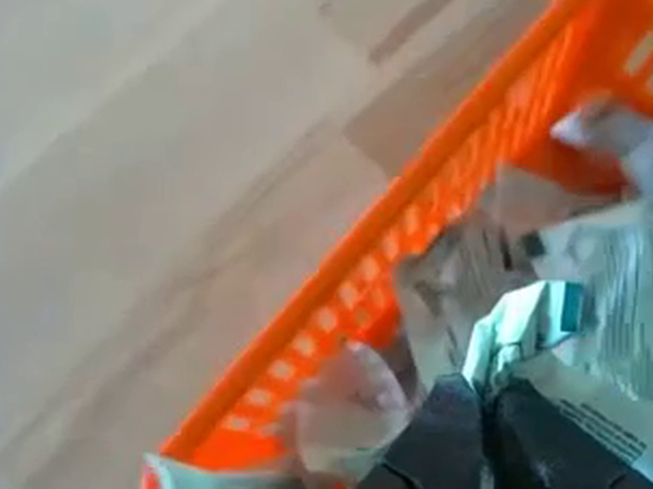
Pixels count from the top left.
- the orange bin at (298, 358) camera distance (cm): 14.9
- depth reading for point (223, 93) (cm): 20.8
- range to point (369, 464) (cm): 13.8
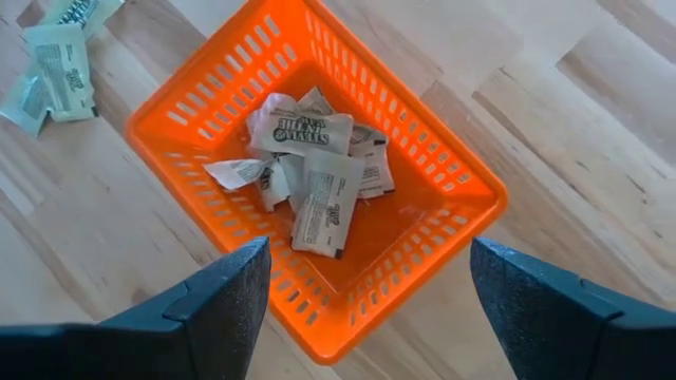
- the orange bin at (316, 190) camera distance (cm): 19.9
- depth reading for point (163, 67) (cm): 23.2
- range to point (389, 124) (cm): 19.1
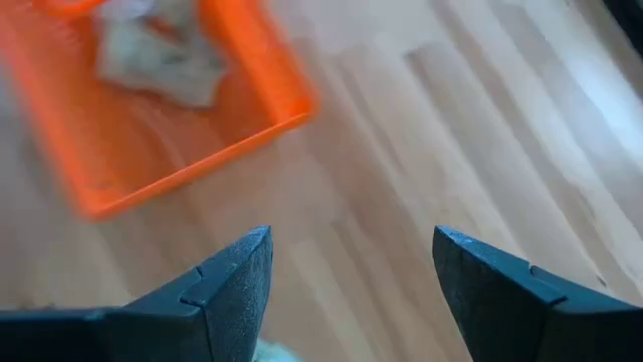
- the pale packet at (160, 50) camera distance (cm): 18.8
- depth reading for point (498, 134) (cm): 23.6
- range to point (270, 263) (cm): 10.2
